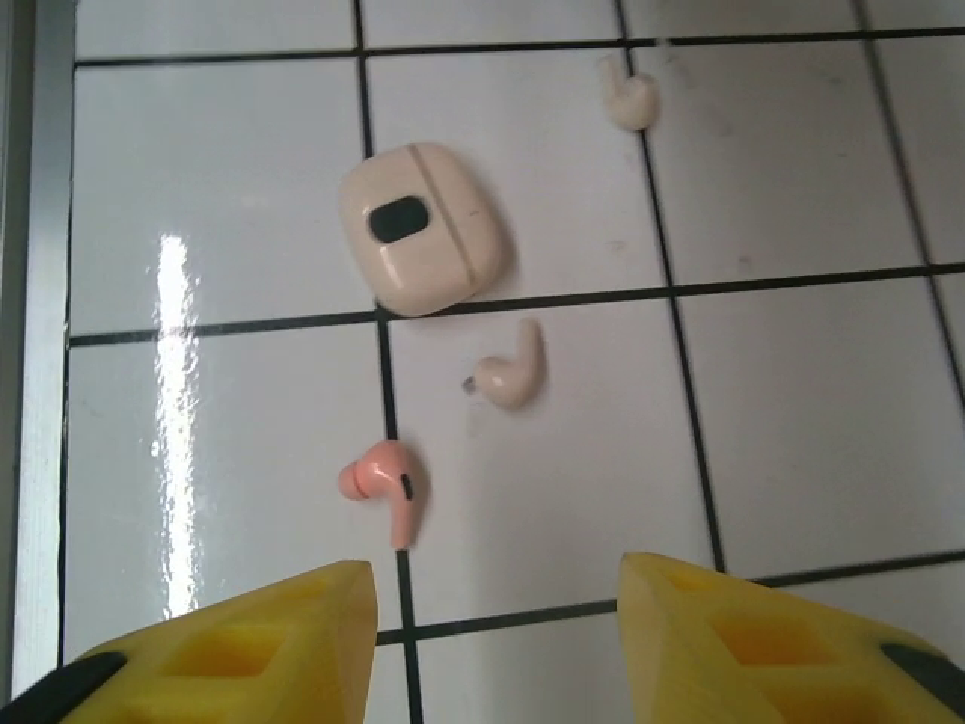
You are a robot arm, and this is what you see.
Please identify whether the pink earbud seen at (385, 486) or the closed cream case seen at (422, 227) is closer to the gripper's fingertips. Return JSON. Answer: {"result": "pink earbud"}
Is a 5.4 cm forward movement of the gripper going to undershoot the cream earbud seen at (513, 377) with the fingertips? Return JSON. Answer: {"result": true}
On the screen, to get to the pink earbud seen at (385, 486), which vertical direction does the cream earbud seen at (513, 377) need to take? Return JSON. Answer: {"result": "down"}
